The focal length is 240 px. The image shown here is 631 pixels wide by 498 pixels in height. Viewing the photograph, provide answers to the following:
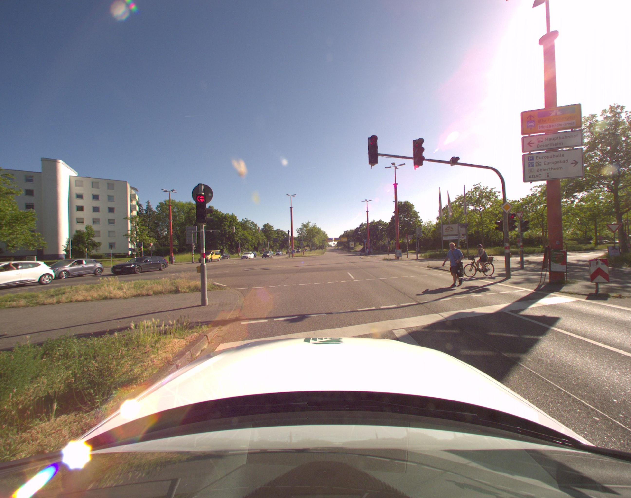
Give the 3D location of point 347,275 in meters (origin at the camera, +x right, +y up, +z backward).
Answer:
(1.60, -1.59, -13.71)

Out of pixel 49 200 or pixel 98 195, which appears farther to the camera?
pixel 98 195

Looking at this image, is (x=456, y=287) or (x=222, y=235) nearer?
(x=456, y=287)

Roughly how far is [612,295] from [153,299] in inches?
562

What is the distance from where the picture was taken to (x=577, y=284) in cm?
881

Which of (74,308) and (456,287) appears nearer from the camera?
(74,308)

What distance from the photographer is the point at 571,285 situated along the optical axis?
8763 millimetres

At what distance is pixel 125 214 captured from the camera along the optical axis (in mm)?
56870

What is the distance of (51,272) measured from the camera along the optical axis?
1411 cm

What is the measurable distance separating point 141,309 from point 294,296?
435 centimetres

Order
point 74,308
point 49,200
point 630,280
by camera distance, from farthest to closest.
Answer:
point 49,200 > point 630,280 > point 74,308

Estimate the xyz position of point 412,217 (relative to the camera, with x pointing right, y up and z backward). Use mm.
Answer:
(24733, 7807, -62732)

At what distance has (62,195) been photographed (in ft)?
161

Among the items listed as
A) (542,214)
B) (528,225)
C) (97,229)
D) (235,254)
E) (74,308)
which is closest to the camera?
(74,308)

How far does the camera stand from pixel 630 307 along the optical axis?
5.73 meters

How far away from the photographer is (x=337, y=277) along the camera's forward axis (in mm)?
12700

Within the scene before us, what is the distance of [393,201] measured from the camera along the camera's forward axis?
31.8m

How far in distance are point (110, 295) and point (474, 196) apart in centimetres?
4463

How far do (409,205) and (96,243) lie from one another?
231 feet

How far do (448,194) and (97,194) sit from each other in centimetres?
7341

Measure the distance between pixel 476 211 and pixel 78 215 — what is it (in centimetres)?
8027

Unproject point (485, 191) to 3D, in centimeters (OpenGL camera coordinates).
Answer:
(2495, 829, -3567)

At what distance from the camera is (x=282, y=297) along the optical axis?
7879 millimetres
